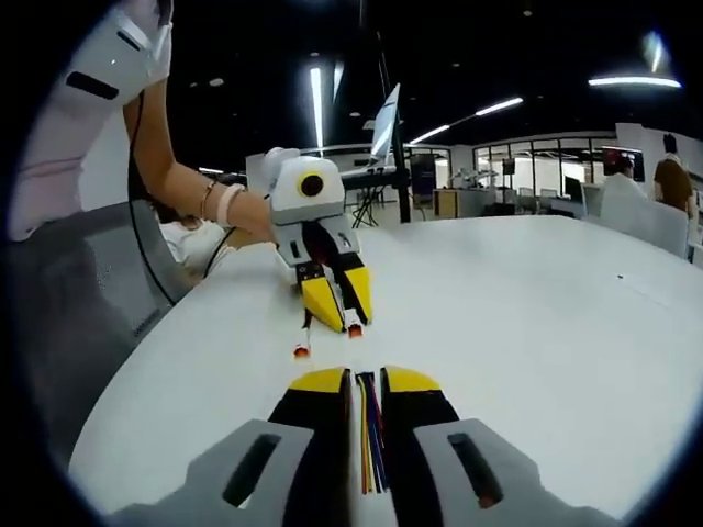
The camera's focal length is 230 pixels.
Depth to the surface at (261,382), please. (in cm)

12.5 cm.

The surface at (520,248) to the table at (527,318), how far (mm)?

241 mm.

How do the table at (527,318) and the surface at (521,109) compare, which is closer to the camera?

The table at (527,318).

